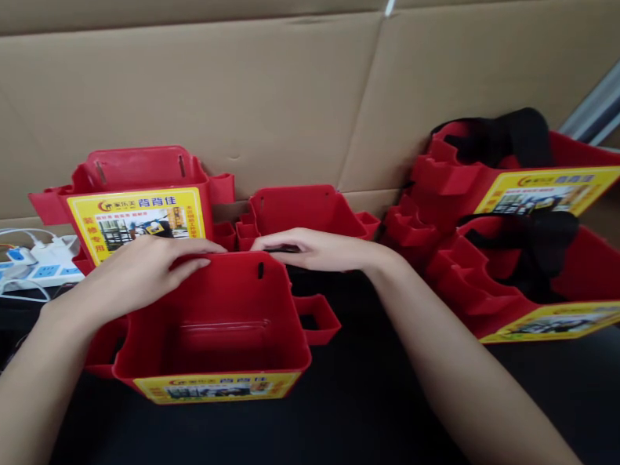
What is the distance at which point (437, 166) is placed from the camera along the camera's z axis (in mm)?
370

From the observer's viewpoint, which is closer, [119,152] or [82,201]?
[82,201]

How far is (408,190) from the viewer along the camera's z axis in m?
0.472

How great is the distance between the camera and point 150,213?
22.0cm

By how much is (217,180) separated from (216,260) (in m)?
0.119

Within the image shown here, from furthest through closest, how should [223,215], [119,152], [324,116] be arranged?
[223,215] > [324,116] > [119,152]

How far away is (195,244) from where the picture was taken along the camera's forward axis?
191mm

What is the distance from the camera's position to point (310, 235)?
0.848 ft

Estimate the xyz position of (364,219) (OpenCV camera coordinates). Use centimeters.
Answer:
(7.9, -2.8, 44.8)

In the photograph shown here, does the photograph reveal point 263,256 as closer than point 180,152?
Yes

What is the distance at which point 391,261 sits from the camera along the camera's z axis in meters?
0.260

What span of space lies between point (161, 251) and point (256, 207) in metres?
0.248

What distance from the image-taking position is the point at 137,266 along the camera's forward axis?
15.0 centimetres

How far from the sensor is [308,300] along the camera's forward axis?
0.262 m

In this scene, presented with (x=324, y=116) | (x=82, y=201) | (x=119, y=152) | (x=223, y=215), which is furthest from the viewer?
(x=223, y=215)

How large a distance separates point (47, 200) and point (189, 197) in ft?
0.455

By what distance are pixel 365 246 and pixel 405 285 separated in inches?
2.03

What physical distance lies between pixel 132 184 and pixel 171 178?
56mm

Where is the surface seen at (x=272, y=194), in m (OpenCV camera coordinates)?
(-0.057, -0.078, 0.394)

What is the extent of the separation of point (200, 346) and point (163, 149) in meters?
0.337

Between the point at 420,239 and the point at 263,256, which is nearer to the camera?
the point at 263,256

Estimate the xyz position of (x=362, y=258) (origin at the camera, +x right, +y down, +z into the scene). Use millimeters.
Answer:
(43, 31, 257)

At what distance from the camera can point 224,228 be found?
353mm
